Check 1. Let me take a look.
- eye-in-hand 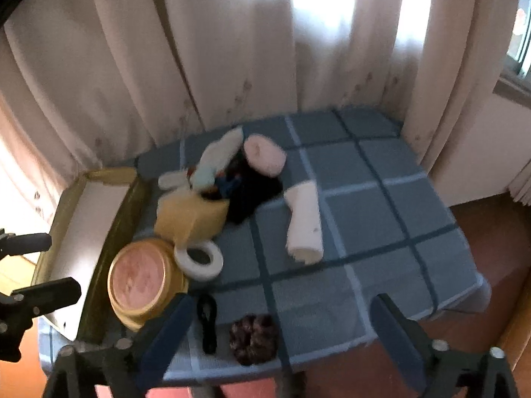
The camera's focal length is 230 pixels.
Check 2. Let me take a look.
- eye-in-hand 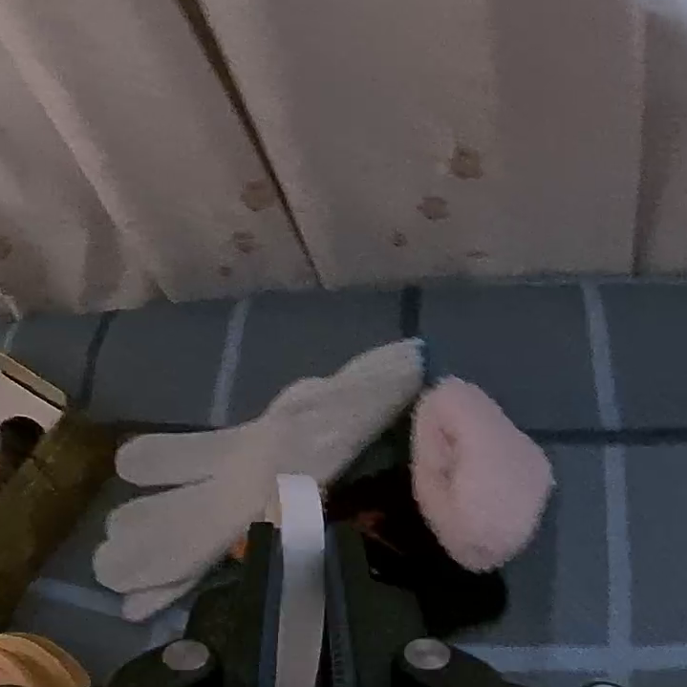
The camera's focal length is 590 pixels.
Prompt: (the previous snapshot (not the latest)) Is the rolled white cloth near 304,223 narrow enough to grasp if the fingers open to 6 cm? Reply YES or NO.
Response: YES

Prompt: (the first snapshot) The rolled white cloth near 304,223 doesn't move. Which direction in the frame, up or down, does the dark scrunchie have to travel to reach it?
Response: Up

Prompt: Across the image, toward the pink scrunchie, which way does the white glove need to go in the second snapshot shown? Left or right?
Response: Right

